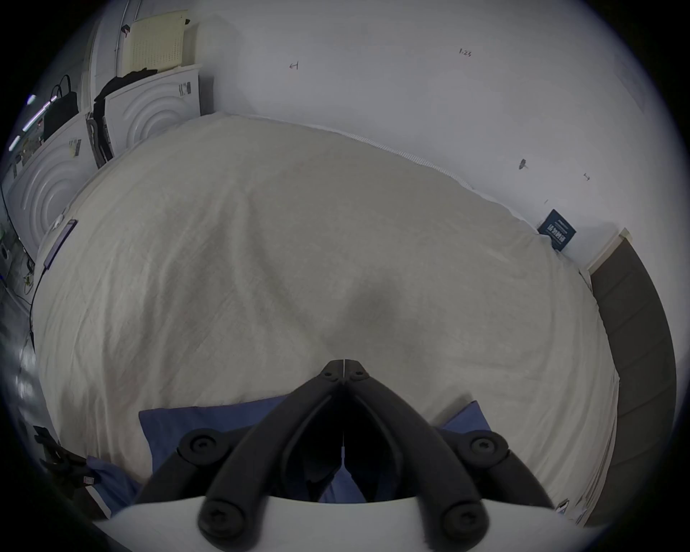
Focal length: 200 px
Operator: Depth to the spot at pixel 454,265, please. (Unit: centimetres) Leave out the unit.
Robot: 27.9
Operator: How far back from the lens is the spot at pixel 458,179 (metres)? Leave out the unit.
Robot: 0.554
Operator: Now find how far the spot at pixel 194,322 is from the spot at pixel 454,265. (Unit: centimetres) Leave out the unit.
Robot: 34.0
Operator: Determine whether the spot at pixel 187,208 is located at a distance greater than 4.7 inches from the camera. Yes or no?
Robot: yes
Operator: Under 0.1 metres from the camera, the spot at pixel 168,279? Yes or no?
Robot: no
